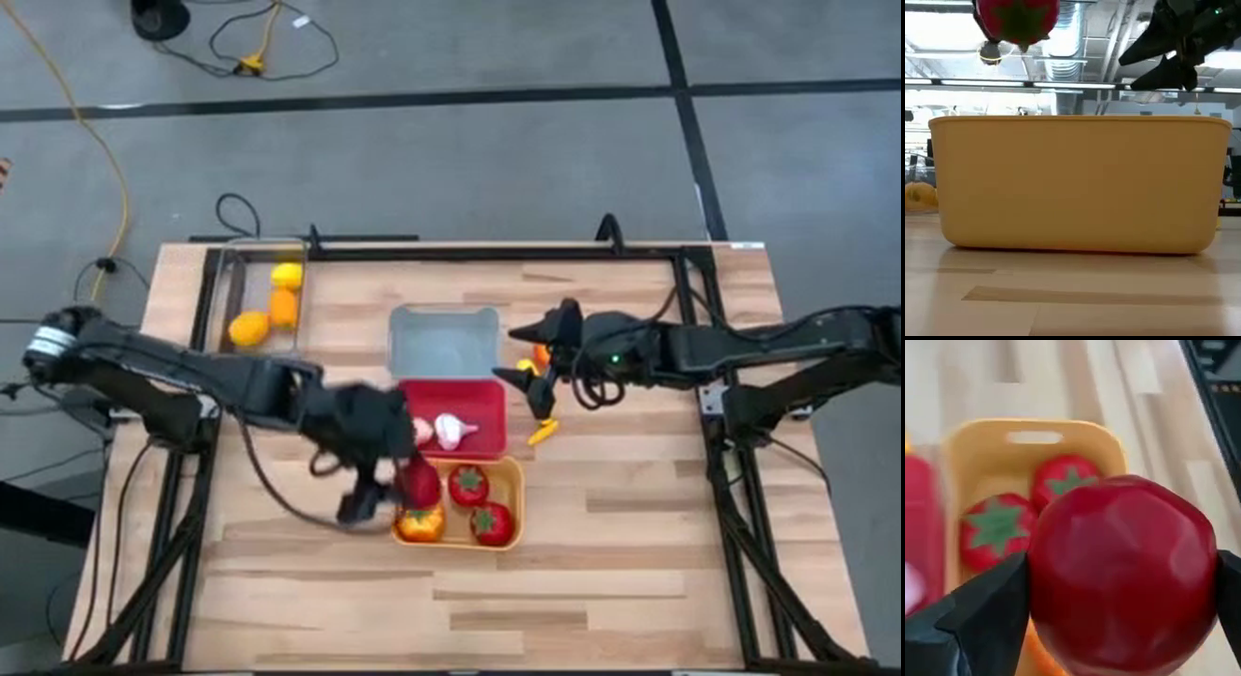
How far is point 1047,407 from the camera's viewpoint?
1.233 ft

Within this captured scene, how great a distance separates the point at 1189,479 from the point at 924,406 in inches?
11.48

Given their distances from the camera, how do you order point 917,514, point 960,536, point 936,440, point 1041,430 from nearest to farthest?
point 960,536
point 1041,430
point 917,514
point 936,440

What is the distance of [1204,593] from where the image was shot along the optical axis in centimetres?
8.7

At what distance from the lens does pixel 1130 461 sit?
36.6 centimetres

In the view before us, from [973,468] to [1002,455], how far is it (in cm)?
2.6

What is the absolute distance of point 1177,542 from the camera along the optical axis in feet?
0.28

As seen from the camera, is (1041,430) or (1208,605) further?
(1041,430)

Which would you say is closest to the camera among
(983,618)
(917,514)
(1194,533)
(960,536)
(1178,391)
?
(983,618)

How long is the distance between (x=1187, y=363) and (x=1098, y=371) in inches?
5.23

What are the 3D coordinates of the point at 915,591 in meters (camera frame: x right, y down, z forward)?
(-0.113, 0.061, 0.248)

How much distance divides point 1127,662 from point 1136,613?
0.01 meters

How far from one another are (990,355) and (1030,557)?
35.8 centimetres

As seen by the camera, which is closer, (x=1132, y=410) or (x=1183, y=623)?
(x=1183, y=623)

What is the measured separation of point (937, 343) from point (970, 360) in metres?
0.04

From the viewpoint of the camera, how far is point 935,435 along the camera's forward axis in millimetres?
338

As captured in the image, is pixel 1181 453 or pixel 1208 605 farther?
pixel 1181 453

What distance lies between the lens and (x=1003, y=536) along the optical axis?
24.6 cm

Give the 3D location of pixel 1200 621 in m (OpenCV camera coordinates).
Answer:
(0.034, 0.030, 0.087)

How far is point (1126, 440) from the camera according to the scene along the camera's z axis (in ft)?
1.23

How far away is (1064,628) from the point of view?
0.09 metres

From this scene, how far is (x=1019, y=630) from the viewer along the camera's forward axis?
90 mm

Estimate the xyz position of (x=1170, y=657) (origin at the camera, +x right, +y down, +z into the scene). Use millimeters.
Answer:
(25, 39, 86)
